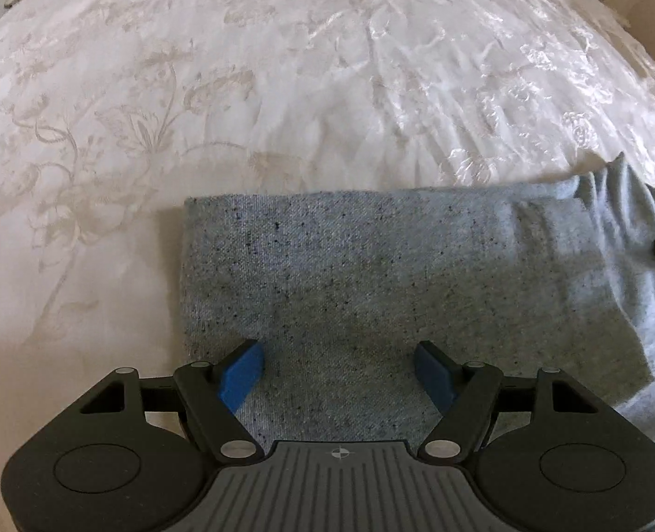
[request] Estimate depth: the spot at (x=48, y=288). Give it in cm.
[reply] 15.3 centimetres
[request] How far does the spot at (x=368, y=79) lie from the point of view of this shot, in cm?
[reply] 23.9 centimetres
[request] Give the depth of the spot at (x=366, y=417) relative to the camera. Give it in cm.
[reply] 14.2 centimetres
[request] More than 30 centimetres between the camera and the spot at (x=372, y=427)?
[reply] No
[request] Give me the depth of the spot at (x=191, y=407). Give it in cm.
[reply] 7.5 centimetres
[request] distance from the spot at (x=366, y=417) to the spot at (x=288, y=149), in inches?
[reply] 6.2 inches
